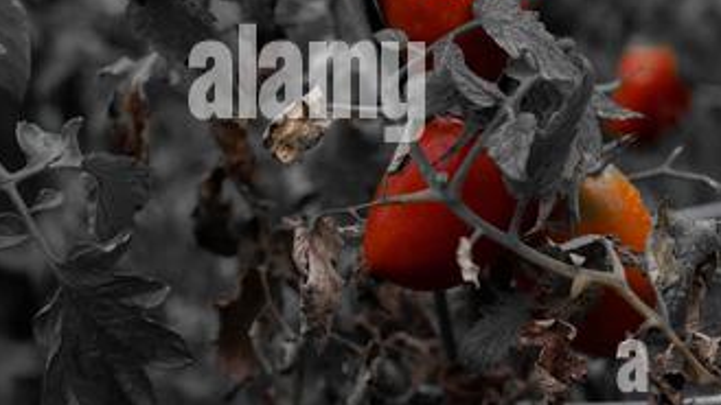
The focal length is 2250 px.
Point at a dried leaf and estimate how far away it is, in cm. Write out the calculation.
Pixel: (318, 274)
Edge pixels: (318, 222), (318, 336)
Size in the image = 336 − 222 = 114 px
Physical size ≈ 3.9 cm
Distance = focal length × physical size ÷ size in the image = 2250 × 3.9 ÷ 114 = 77.0 cm
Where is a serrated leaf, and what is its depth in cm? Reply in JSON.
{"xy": [104, 342], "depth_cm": 82.5}
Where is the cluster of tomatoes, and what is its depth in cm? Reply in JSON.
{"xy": [435, 18], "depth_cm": 76.5}
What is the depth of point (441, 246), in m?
0.783
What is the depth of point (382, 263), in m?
0.795
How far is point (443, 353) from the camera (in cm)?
91.3
